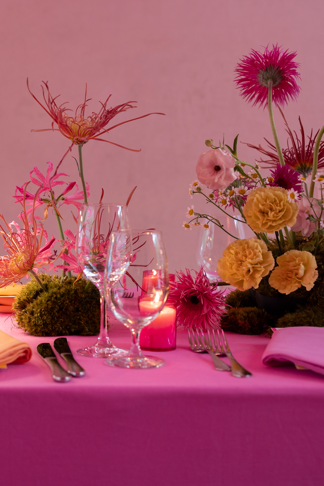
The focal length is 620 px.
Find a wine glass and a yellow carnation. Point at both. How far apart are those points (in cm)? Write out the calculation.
Wine glass: pixel (96, 262), depth ≈ 84.8 cm
Yellow carnation: pixel (245, 263), depth ≈ 87.0 cm
Offset across the image ≈ 20.8 cm
Depth offset = 87.0 − 84.8 = 2.2 cm
Straight-line distance = √(offset across the image² + depth offset²) = √(20.8² + 2.2²) = 20.9 cm
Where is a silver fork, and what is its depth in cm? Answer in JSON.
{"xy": [226, 350], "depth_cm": 81.3}
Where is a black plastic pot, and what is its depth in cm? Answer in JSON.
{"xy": [275, 303], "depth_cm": 95.6}
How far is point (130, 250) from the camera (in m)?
0.77
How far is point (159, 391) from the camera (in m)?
0.69
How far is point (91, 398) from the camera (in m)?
0.69
